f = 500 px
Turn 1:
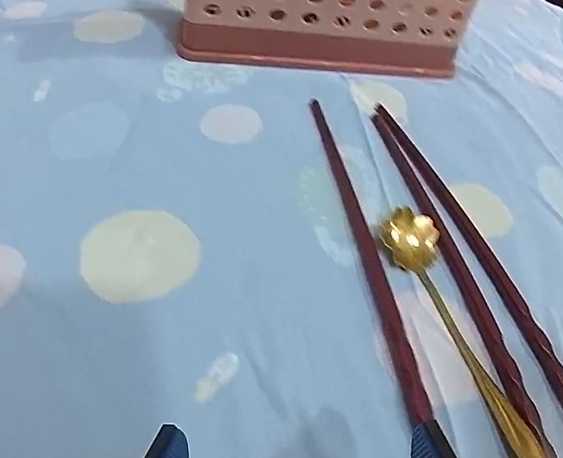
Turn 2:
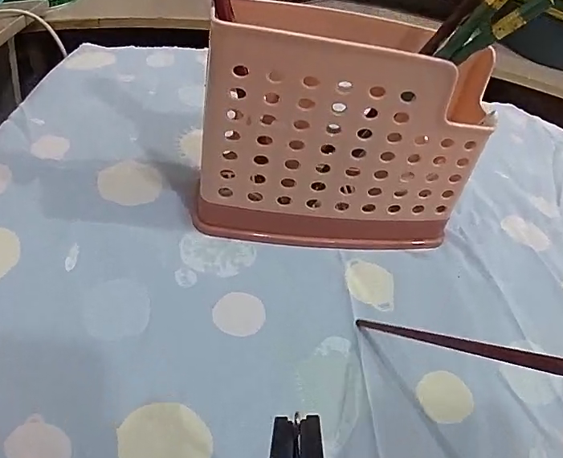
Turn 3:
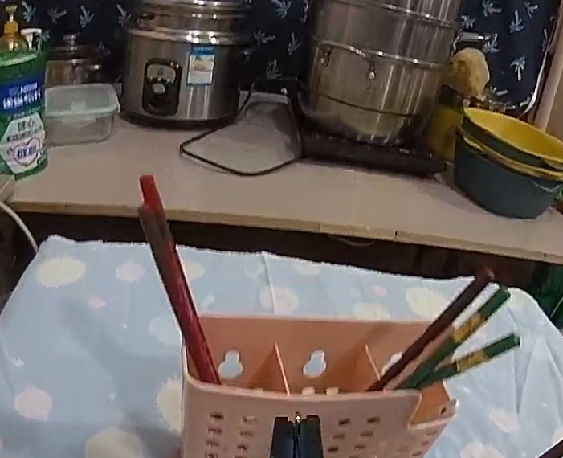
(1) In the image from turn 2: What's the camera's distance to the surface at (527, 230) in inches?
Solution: 15.6
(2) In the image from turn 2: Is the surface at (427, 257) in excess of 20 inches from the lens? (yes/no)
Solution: No
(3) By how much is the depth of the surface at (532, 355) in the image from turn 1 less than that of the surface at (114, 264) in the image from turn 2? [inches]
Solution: 4.9
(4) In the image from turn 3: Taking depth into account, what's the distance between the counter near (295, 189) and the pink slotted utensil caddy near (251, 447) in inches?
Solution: 21.1
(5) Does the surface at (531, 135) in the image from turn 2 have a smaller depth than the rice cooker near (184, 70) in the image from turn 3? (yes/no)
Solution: Yes
